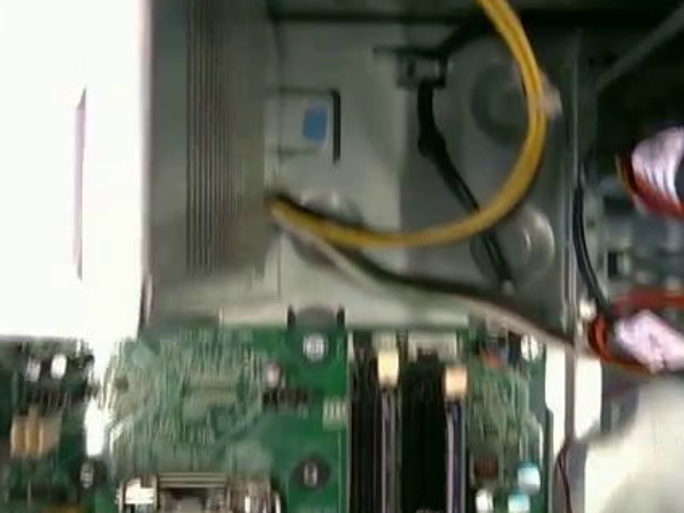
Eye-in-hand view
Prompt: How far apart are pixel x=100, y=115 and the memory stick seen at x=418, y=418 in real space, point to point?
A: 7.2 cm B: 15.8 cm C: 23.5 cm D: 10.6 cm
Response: B: 15.8 cm

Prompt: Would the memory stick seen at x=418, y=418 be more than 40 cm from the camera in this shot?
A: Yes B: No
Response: B: No

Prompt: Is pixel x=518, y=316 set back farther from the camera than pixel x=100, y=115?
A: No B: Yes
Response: B: Yes

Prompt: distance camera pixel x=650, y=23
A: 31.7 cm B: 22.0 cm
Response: B: 22.0 cm

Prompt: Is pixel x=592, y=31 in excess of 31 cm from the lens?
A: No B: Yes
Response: A: No

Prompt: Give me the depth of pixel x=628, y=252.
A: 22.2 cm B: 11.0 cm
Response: A: 22.2 cm

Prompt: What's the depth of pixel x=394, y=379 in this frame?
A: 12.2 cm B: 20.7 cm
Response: B: 20.7 cm

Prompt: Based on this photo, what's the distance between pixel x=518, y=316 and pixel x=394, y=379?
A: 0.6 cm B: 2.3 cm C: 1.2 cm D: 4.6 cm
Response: D: 4.6 cm

